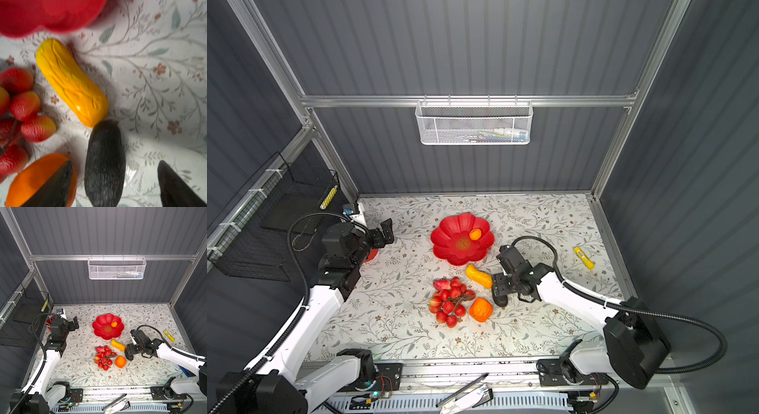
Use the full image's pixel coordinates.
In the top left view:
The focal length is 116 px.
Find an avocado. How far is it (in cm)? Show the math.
Location: (104, 143)
Edge pixels: (85, 162), (125, 165)
Span in the image = sqrt((125 - 85)^2 + (165 - 162)^2) = 40 px
Real span ≈ 4.5 cm
Distance from the camera = focal length * real span / span in the image = 116 * 4.5 / 40 = 13.1 cm
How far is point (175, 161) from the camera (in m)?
0.153
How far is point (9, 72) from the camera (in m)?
0.159
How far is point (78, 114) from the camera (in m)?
0.134
